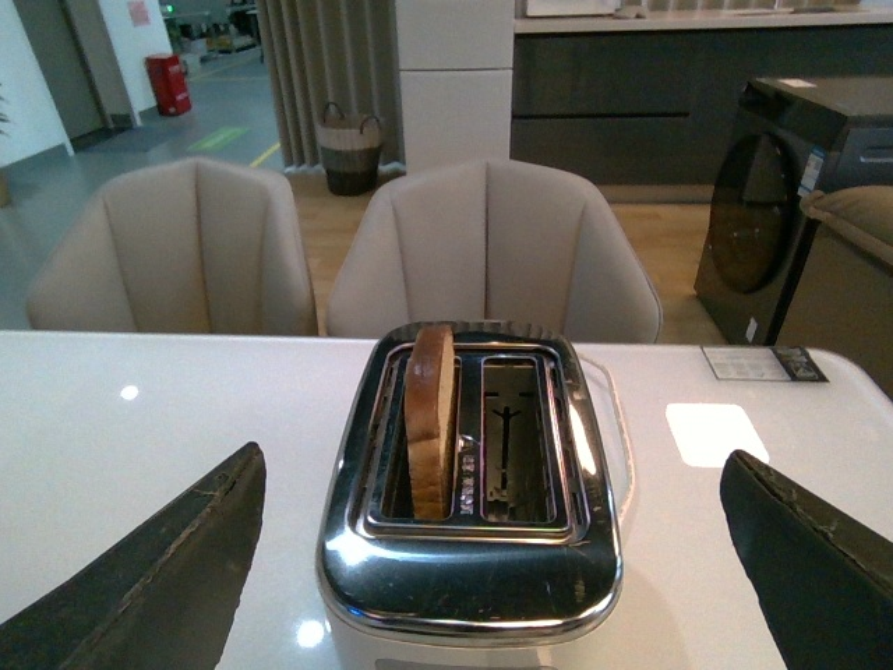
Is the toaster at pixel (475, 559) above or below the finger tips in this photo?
below
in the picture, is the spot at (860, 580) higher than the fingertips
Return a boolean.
false
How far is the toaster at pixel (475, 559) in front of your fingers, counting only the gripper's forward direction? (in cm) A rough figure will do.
10 cm
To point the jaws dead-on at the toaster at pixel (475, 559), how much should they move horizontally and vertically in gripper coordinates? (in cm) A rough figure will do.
right: 1 cm, down: 15 cm
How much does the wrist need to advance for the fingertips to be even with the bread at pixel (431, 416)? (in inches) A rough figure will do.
6 in
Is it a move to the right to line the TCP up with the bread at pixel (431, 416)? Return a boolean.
false
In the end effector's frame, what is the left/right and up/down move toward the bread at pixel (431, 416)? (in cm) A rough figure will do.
left: 2 cm, down: 11 cm
